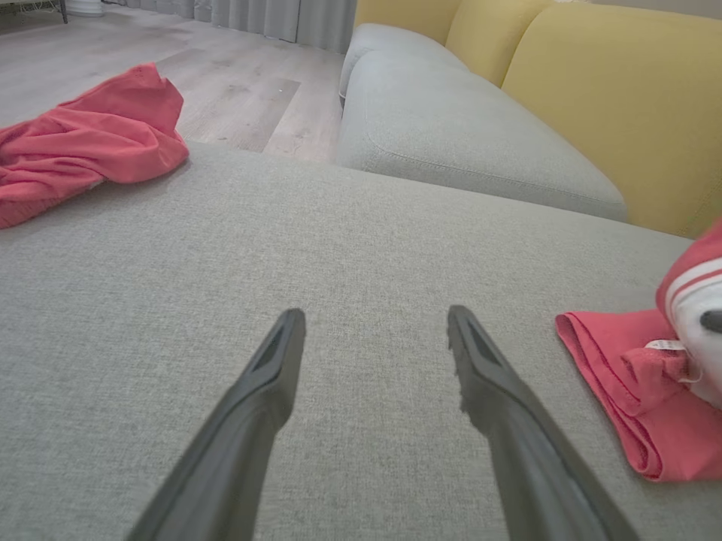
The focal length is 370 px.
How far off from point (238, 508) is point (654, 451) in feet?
0.71

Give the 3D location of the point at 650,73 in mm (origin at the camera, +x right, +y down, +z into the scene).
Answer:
(624, -427, 761)

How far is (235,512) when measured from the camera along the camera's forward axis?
59 mm

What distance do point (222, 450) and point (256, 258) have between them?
0.20 m

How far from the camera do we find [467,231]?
34.5 centimetres

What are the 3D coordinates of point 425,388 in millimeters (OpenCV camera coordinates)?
(36, 66, 200)

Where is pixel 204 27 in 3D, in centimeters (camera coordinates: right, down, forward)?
(-125.4, -195.0, 300.7)

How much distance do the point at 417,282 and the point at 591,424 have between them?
139mm

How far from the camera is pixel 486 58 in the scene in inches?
65.90

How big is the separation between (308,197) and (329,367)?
0.19m

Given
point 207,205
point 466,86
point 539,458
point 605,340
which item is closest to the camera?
point 539,458

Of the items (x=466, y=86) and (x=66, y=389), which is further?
(x=466, y=86)

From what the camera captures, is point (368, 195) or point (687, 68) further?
point (687, 68)

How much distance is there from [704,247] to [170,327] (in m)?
0.32

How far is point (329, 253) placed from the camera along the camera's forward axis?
27.7cm

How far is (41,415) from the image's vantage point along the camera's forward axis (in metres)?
0.16

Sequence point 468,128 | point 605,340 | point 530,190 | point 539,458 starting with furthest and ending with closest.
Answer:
point 468,128 > point 530,190 > point 605,340 > point 539,458

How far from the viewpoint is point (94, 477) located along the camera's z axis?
0.14 metres

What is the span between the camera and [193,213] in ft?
0.95

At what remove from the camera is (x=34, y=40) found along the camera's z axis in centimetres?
187.3

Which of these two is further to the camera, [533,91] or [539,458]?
[533,91]

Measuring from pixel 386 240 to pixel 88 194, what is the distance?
0.768 feet

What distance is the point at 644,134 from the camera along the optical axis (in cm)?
74.9
